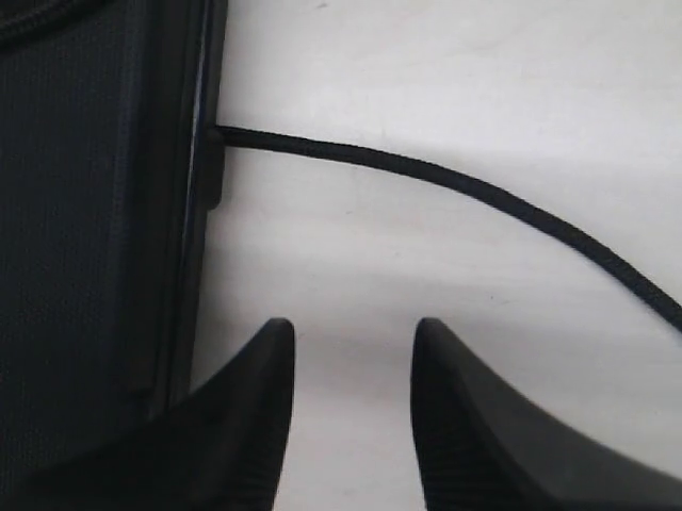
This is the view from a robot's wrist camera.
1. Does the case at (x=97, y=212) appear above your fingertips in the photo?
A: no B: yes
B
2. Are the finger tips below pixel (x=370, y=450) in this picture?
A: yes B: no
B
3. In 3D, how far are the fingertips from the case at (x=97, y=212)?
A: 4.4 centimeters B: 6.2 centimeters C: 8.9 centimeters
C
